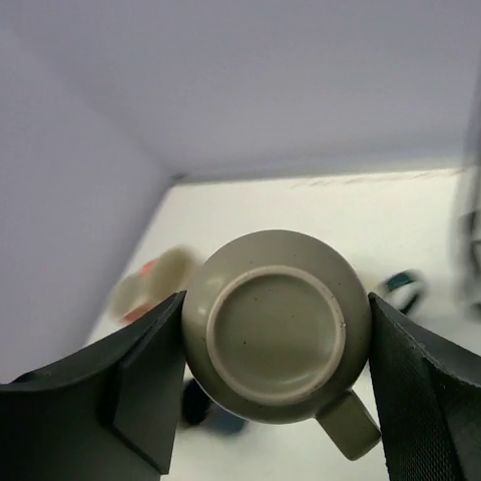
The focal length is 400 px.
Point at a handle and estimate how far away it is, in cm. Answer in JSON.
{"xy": [350, 426], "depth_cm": 12.1}
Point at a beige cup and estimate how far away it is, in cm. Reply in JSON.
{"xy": [277, 318], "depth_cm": 11.2}
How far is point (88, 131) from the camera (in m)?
0.828
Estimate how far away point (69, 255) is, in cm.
83.1
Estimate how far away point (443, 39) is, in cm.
40.5
